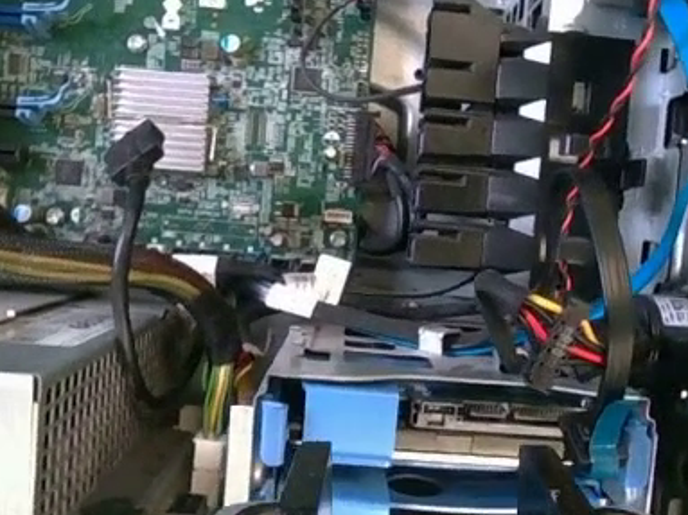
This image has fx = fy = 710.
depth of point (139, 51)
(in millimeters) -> 333 mm
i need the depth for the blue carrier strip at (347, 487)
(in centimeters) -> 21 cm
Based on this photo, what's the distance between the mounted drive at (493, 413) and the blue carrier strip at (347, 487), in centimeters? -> 5 cm
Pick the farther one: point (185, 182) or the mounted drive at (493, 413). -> point (185, 182)
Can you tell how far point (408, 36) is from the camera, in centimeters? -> 34 cm
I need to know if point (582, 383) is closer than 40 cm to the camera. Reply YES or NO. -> YES
